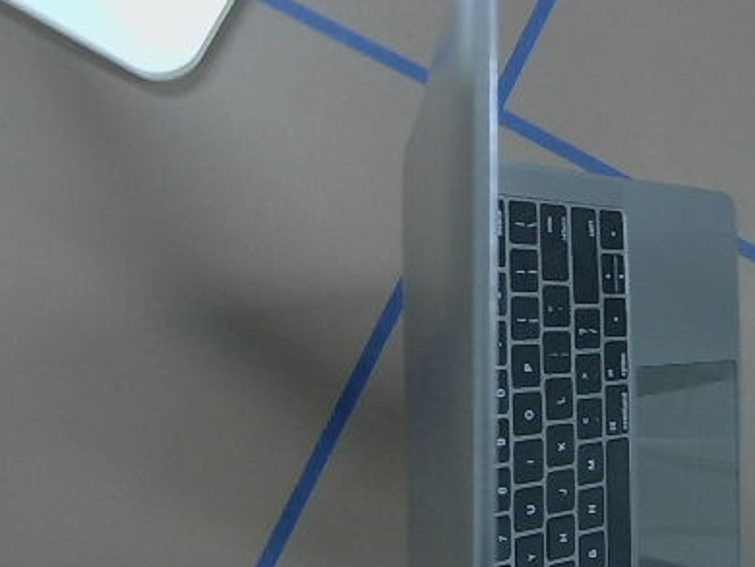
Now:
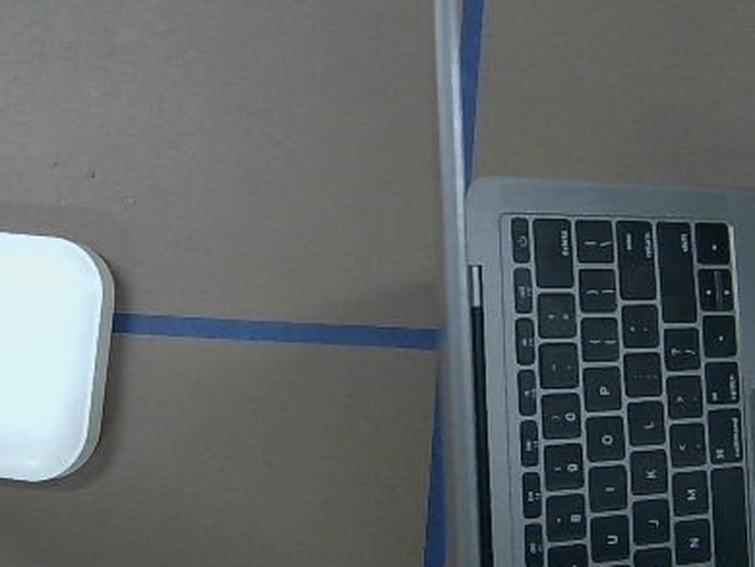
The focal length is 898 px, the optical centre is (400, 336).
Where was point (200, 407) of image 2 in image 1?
[283, 77]
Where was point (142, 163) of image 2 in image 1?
out of view
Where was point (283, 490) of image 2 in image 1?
[322, 165]
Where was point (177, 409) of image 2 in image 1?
[265, 70]
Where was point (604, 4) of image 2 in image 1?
out of view
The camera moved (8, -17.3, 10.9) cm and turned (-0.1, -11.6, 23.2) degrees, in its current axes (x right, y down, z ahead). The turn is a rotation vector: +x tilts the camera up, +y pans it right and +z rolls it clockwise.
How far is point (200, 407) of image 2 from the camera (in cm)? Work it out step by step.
Same point in image 1: (283, 77)
Lens distortion: small
Corrected for the turn = (283, 77) rotated by (0.1, 11.6, -23.2) degrees = (369, 110)
Disparity in y = 110 − 407 = -297 px
Pixels from centre = 110 − 336 = -226 px
Depth = (focal length × move down − pixels from centre × move ahead) / disparity = (898 × (-17.3) − (-226) × 10.9) / (-297) = (-15535.4 − (-2463.4)) / (-297) = -13072 / (-297) = 44.0 cm
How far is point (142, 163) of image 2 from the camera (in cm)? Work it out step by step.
Same point in image 1: out of view, so can't triangulate
Depth ≈ 44.9 cm
